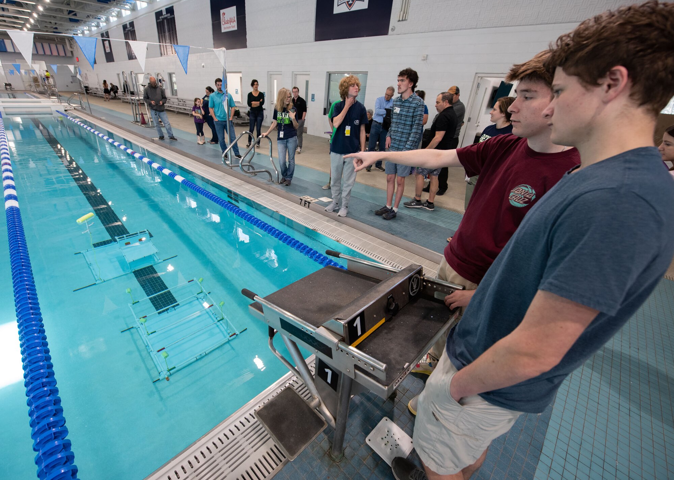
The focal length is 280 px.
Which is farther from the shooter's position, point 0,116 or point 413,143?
point 0,116

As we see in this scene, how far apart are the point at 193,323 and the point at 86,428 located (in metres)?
0.85

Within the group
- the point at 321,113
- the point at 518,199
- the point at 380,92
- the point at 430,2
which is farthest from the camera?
the point at 321,113

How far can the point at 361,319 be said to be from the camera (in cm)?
97

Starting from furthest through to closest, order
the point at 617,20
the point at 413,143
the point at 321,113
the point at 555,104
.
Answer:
the point at 321,113, the point at 413,143, the point at 555,104, the point at 617,20

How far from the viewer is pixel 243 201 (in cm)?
456

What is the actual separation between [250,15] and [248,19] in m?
0.18

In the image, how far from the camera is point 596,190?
51 cm

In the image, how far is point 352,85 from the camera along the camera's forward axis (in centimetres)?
332

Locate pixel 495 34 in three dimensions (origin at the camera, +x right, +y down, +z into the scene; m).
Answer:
(3.31, -4.27, 5.90)

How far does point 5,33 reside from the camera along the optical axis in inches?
1081

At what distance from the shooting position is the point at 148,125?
32.8 ft

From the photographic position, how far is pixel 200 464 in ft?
4.59

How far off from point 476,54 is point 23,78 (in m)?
36.2

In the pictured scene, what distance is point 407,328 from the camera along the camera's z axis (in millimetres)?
1113

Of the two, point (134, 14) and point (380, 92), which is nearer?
point (380, 92)

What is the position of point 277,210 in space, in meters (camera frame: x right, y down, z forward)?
(-0.87, -0.43, 4.14)

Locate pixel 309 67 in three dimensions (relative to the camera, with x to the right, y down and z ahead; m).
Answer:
(-0.95, -5.93, 9.78)

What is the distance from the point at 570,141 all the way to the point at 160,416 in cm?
232

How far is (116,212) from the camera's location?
13.5 ft

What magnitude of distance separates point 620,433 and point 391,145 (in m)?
3.40

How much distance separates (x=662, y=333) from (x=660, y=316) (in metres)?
0.29
